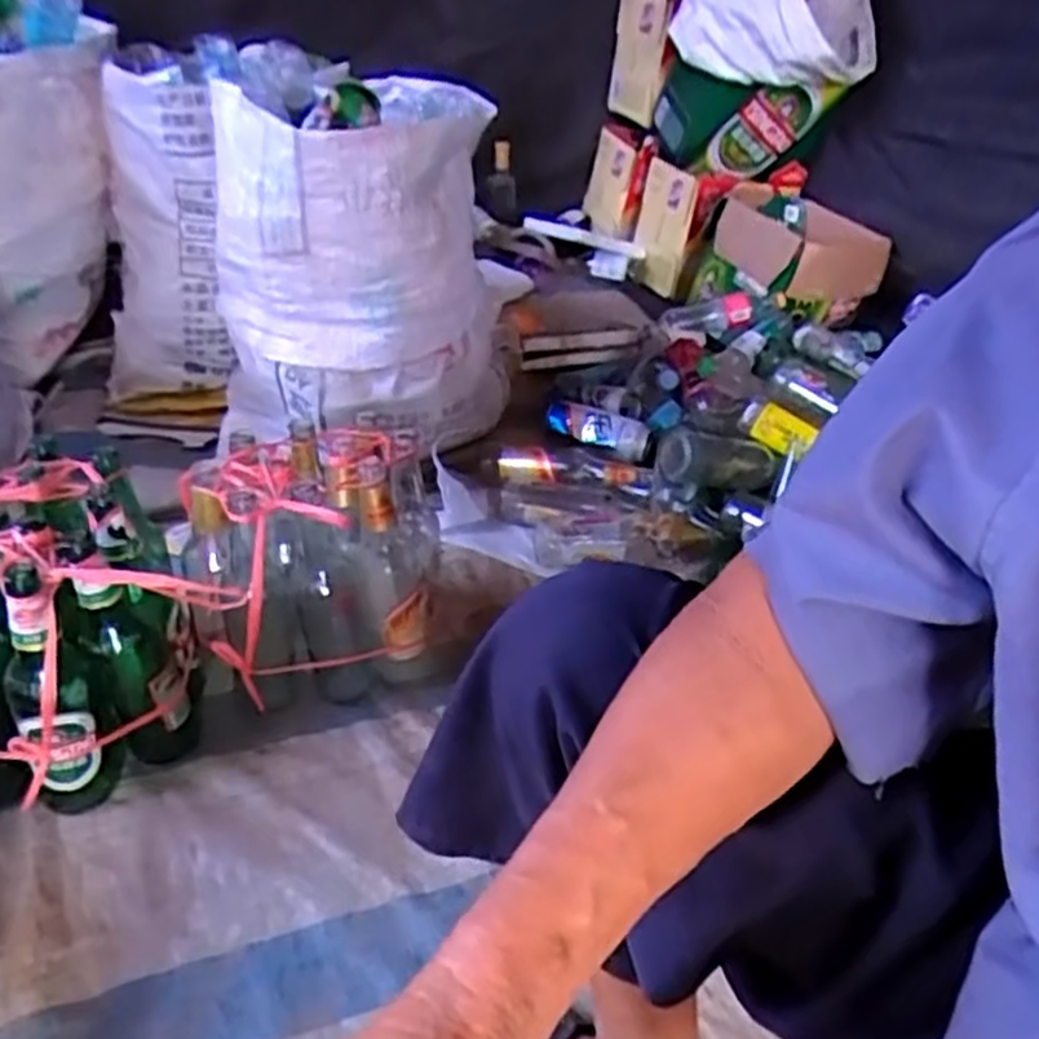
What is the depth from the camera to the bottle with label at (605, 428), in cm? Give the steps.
Edge pixels: (549, 408), (649, 448)
True size across the line of sight ~ 16.8 cm
Size in the image = sqrt((649 - 549)**2 + (448 - 408)**2) = 108 px
Focal length ~ 890 px
Distance = focal length * true size / size in the image = 890 * 16.8 / 108 = 138.4 cm
